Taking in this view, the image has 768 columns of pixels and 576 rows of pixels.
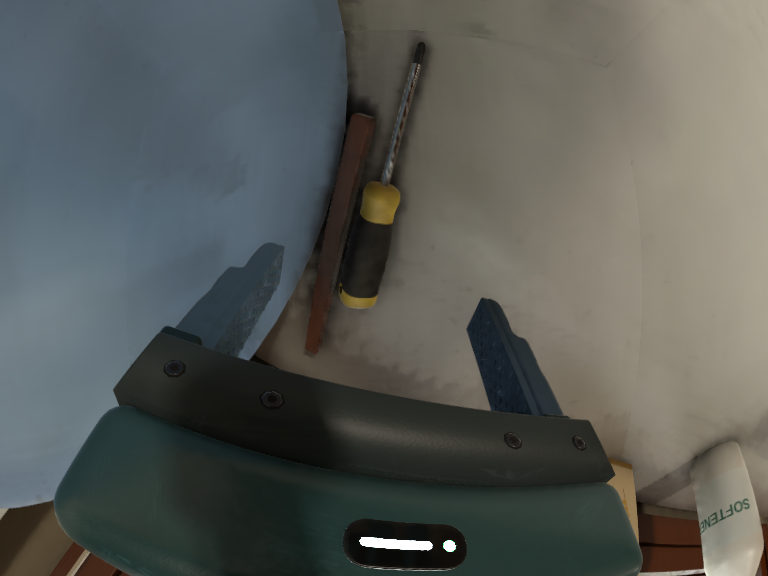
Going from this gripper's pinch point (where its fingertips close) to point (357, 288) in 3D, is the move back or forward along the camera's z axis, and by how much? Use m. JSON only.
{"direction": "forward", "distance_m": 0.095}

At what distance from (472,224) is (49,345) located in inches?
10.35

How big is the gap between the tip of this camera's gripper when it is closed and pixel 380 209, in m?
0.084

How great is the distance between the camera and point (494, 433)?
0.207ft

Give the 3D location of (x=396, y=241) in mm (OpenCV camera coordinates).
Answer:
(10, -36, 255)

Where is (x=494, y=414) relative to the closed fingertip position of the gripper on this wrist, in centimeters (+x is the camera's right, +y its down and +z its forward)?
(2.6, 2.8, -8.5)

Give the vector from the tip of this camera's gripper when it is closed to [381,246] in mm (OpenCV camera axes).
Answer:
(0, -30, 79)

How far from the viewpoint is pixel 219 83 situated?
0.109m

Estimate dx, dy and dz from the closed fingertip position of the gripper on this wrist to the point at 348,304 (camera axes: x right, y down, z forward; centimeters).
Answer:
(-2.6, 1.2, 10.3)

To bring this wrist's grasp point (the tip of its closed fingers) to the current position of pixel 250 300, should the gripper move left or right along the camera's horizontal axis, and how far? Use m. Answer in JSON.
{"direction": "left", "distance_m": 0.044}

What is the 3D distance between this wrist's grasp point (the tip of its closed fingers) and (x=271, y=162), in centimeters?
9.2

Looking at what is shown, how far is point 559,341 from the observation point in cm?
25.1

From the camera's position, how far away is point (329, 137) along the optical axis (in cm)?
19.4

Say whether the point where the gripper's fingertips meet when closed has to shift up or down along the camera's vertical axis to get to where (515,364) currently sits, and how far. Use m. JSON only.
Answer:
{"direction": "down", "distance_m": 0.027}

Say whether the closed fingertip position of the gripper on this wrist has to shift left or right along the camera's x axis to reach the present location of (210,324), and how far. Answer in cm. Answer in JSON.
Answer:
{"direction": "left", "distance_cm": 4.8}

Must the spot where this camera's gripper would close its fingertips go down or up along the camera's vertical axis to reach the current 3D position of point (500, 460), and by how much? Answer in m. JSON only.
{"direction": "down", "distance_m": 0.034}

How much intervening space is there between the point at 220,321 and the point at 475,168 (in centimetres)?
18.5

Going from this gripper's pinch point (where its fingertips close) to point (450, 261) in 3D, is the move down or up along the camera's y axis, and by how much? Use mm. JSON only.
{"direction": "up", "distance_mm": 21}

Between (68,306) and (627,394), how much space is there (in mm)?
420

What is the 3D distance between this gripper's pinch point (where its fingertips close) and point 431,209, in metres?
0.105
